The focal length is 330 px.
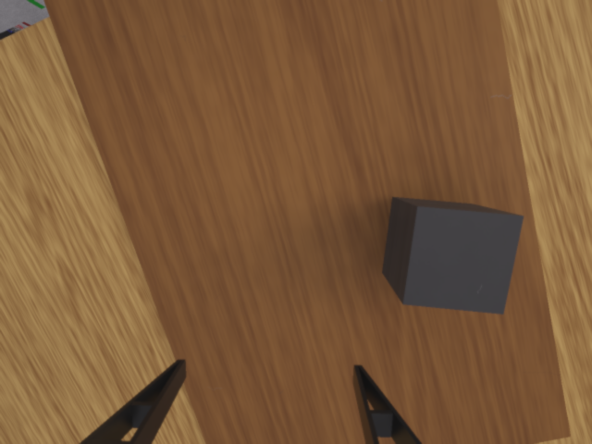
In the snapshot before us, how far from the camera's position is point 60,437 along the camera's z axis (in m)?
0.204

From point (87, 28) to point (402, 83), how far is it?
15.7 centimetres

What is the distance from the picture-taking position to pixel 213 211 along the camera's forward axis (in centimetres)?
17.4

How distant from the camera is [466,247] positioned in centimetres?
13.0

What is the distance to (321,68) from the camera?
0.525 ft

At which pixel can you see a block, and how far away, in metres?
(450, 254), 0.131 metres

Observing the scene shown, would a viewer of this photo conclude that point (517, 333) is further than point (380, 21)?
Yes

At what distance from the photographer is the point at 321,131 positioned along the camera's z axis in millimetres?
165

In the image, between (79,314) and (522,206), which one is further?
(79,314)

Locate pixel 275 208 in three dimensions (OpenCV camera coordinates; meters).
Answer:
(-0.011, -0.007, 0.173)

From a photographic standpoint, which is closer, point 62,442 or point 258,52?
point 258,52

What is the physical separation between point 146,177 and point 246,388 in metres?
0.132

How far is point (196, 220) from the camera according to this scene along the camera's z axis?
0.576ft

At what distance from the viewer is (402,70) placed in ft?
0.519

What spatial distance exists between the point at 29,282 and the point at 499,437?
283 millimetres

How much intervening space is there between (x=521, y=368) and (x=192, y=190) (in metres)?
0.203

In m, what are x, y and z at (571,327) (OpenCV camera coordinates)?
(0.148, 0.057, 0.177)

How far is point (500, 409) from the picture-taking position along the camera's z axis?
0.186 m
